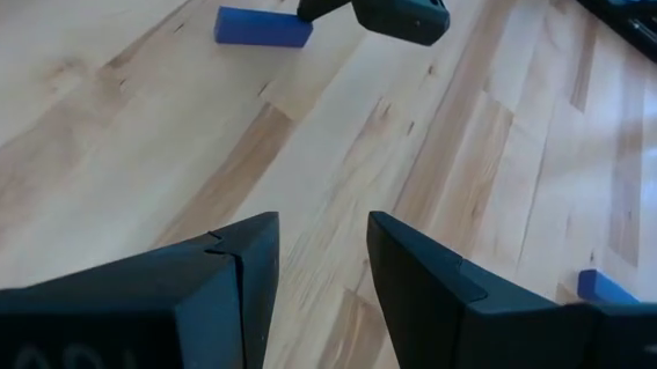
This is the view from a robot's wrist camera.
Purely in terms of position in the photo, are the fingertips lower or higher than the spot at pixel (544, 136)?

Lower.

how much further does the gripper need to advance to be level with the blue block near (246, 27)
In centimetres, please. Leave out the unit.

21.0

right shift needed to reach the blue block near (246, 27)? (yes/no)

No.

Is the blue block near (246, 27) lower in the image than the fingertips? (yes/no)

No.

